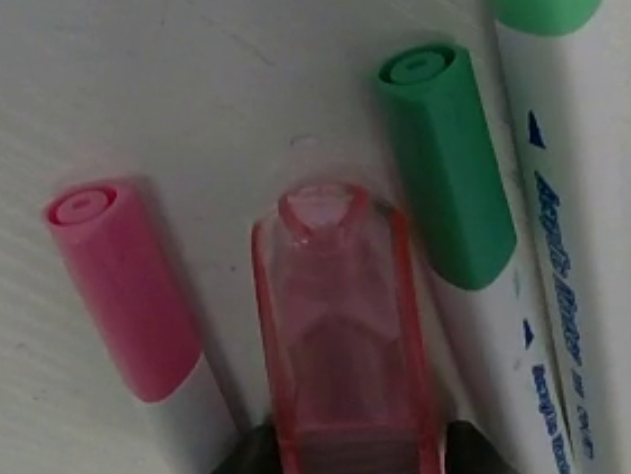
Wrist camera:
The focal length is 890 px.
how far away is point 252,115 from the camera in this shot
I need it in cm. 11.3 centimeters
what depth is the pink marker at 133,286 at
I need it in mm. 122 millimeters
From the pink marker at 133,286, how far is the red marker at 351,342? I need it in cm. 3.1 centimeters
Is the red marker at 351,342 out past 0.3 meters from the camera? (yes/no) no
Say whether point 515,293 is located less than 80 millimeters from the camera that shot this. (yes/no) no
